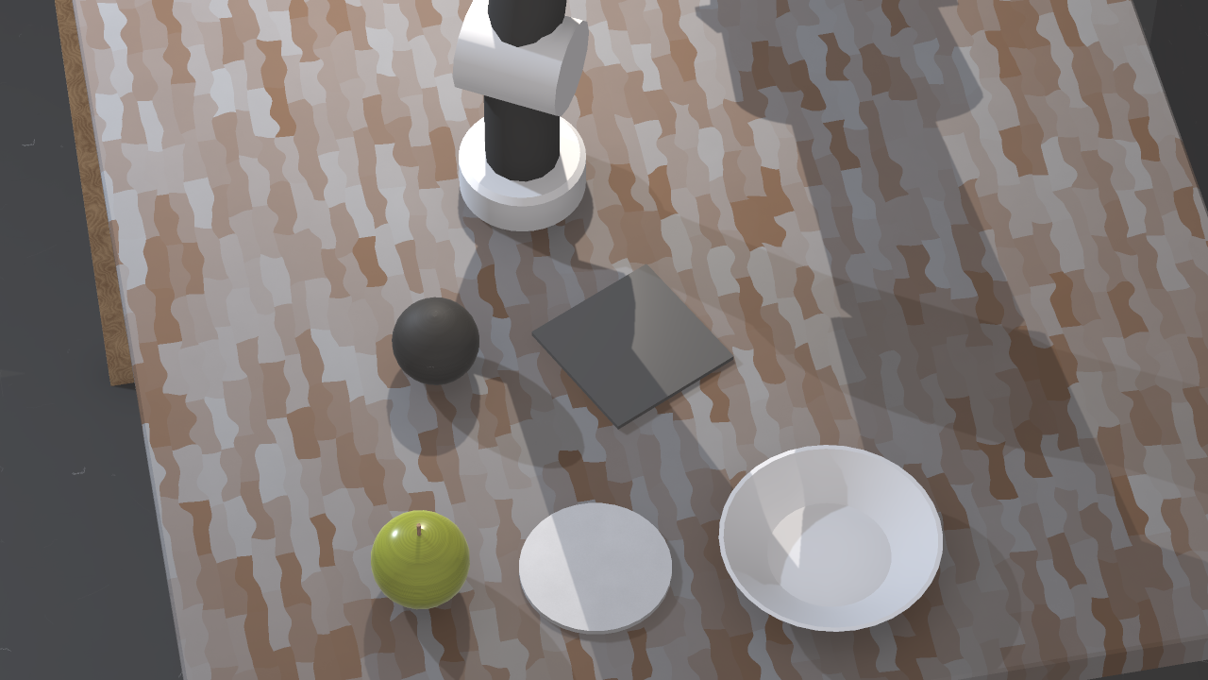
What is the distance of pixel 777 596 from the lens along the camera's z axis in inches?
106.52

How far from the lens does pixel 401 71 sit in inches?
116.90

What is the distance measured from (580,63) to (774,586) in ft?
1.21

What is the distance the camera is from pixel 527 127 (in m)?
2.82

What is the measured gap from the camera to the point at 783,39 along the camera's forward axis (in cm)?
298.9

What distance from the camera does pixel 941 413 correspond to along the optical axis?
2.80m

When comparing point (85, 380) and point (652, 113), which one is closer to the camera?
point (652, 113)

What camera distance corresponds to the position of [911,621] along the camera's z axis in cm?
270.7

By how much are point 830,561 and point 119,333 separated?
1061 millimetres

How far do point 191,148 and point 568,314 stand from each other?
0.958ft

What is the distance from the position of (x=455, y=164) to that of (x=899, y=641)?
47.4 cm

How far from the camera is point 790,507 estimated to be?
2.75 m

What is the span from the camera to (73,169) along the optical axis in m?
3.82

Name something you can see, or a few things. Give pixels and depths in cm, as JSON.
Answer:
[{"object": "plate", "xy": [830, 537], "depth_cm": 273.9}, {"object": "coaster", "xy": [595, 569], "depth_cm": 272.4}]

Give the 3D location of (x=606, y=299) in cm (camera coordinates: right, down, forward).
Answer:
(0.2, -2.6, 285.0)

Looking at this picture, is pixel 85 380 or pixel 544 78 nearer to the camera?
pixel 544 78

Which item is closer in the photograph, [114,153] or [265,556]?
[265,556]

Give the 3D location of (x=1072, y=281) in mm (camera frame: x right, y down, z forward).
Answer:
(310, -38, 2866)
